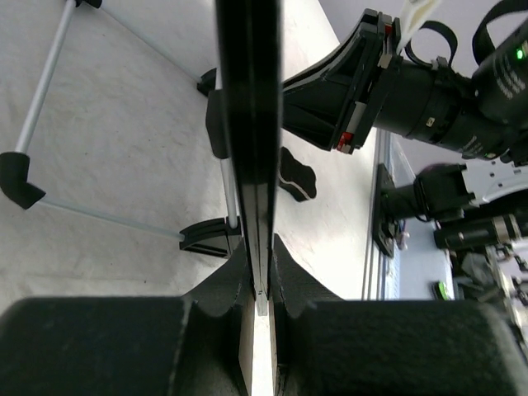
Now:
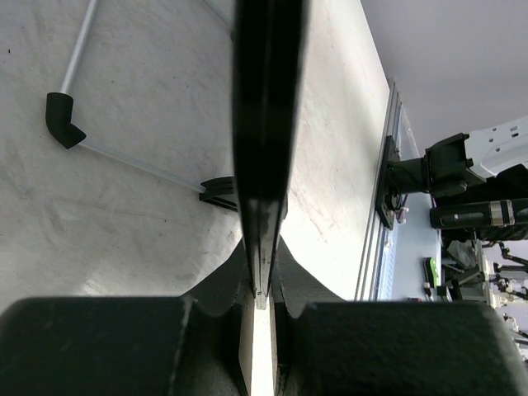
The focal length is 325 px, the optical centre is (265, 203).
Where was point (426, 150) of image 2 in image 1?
[418, 175]
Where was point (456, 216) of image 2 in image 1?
[461, 235]
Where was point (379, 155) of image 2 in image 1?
[372, 185]
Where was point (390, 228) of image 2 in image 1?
[391, 256]
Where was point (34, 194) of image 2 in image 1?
[6, 273]
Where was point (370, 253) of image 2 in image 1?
[372, 285]
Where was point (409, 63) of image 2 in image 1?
hidden
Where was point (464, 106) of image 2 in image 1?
hidden
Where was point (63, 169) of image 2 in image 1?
[36, 244]
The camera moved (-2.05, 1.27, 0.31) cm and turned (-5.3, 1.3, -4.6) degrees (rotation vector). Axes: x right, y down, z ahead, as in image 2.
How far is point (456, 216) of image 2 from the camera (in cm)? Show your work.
In image 1: (461, 235)
Lens distortion: small
Corrected for the turn = (461, 235) rotated by (5.3, -1.3, 4.6) degrees = (448, 220)
Parallax in x = 448 - 456 = -8 px, too small to triangulate
Depth: about 88.1 cm
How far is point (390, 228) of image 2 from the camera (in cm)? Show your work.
In image 1: (391, 256)
Lens distortion: small
Corrected for the turn = (391, 256) rotated by (5.3, -1.3, 4.6) degrees = (378, 235)
Parallax in x = 378 - 390 = -12 px
Pixels from centre = 378 - 265 = 113 px
Depth = (focal length * move right - pixels from centre * move ahead) / parallax = (325 * (-2.05) - 113 * 0.31) / (-12) = (-666.25 - 35.03) / (-12) = -701.28 / (-12) = 58.4 cm
